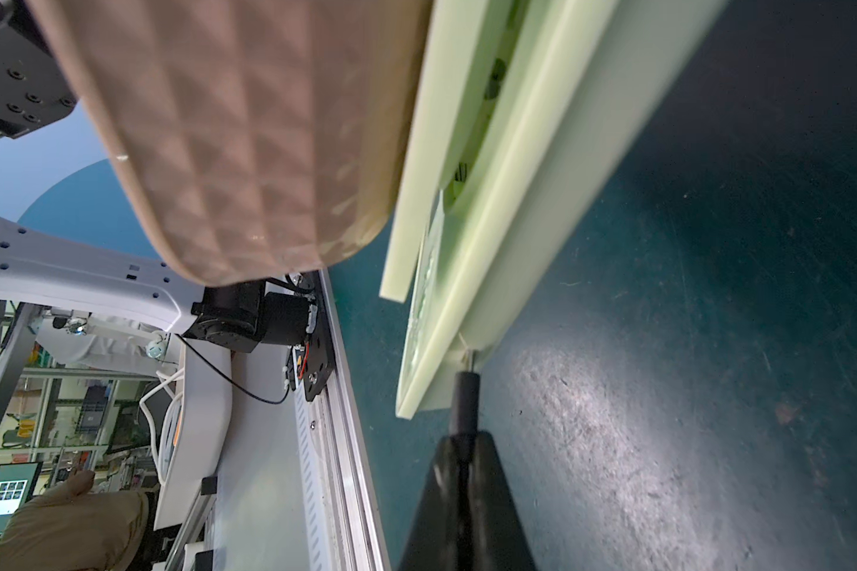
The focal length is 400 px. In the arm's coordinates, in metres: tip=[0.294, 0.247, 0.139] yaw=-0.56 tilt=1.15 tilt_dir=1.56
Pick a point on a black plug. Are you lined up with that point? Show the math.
Black plug: pixel (465, 395)
Going straight down, the gripper lands at: (685, 452)
Error right in the image ≈ 0.007 m (measured parallel to the ground, though from here the point appears left of the landing spot)
Error up in the image ≈ 0.014 m
Image right, in the arm's axes = (cos(yaw), sin(yaw)) = (cos(-0.56), sin(-0.56)) = (0.847, -0.531)
Image up, in the arm's axes = (-sin(yaw), cos(yaw)) = (0.531, 0.847)
Move = error right × image right + error up × image up = 0.007 × (0.847, -0.531) + 0.014 × (0.531, 0.847) = (0.013, 0.008) m
Goal = tip + move = (0.294, 0.247) + (0.013, 0.008) = (0.307, 0.255) m
Length of the move = √(0.013² + 0.008²) = 0.015 m
Lined up (within 0.02 m)? 0.015 < 0.02, so yes
